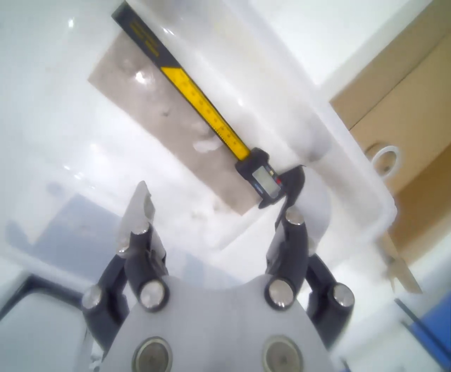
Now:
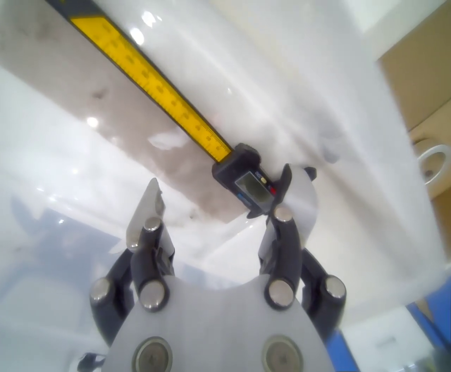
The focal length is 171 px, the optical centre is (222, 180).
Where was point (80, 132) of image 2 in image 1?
[144, 139]
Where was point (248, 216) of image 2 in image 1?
[259, 206]
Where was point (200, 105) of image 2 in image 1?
[229, 122]
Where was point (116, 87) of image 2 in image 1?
[178, 109]
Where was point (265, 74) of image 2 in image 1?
[270, 104]
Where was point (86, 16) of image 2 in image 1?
[170, 67]
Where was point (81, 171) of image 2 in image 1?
[136, 169]
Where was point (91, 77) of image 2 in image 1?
[162, 102]
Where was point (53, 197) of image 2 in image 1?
[104, 192]
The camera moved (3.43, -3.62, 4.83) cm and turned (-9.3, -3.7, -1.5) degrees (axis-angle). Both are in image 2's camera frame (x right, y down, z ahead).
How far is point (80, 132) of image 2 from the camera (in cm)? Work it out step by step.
Same point in image 1: (144, 139)
Lens distortion: too large to triangulate
Depth ≈ 11.5 cm
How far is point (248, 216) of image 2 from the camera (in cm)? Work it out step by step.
Same point in image 1: (259, 206)
Lens distortion: small
Without the rotation = (259, 206) rotated by (9.3, 3.7, 1.5) degrees = (270, 179)
Shift in y = 179 − 216 = -37 px
Pixels from centre = 179 − 180 = -1 px
Depth = (focal length × move down − pixels from centre × move ahead) ÷ shift = (171 × (-3.62) − (-1) × 4.83) ÷ (-37) = (-619.02 − (-4.83)) ÷ (-37) = -614.19 ÷ (-37) = 16.6 cm
